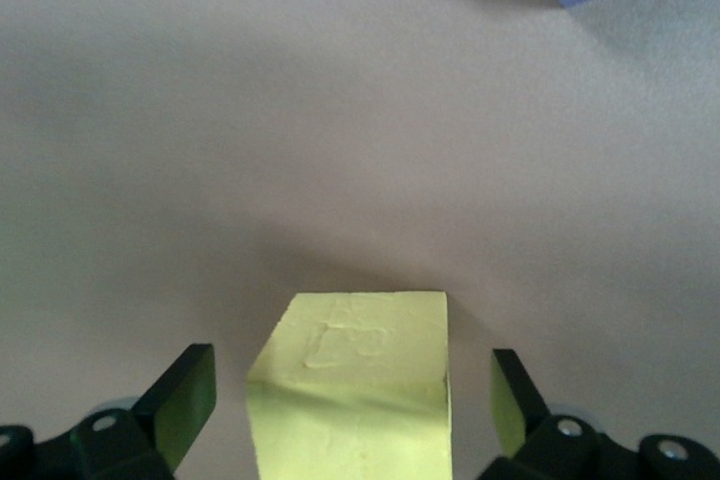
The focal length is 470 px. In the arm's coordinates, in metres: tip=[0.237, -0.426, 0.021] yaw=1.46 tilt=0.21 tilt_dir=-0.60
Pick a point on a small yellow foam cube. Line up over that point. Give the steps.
Small yellow foam cube: at (352, 391)
Going straight down, the gripper lands at: (353, 372)
Error right in the picture ~ 0.005 m
Error up in the picture ~ 0.017 m, ignoring height (the point only appears below the landing spot because of the viewpoint)
Picture right, in the arm's axes = (cos(yaw), sin(yaw)) = (cos(1.46), sin(1.46)) = (0.111, 0.994)
Picture up, in the arm's axes = (-sin(yaw), cos(yaw)) = (-0.994, 0.111)
Move = error right * picture right + error up * picture up = 0.005 * (0.111, 0.994) + 0.017 * (-0.994, 0.111) = (-0.016, 0.007) m
Target = tip + move = (0.237, -0.426) + (-0.016, 0.007) = (0.221, -0.419) m
Distance to move = sqrt((-0.016)**2 + 0.007**2) = 0.017 m
Lined up already (within 0.02 m)? 0.017 < 0.02, so yes
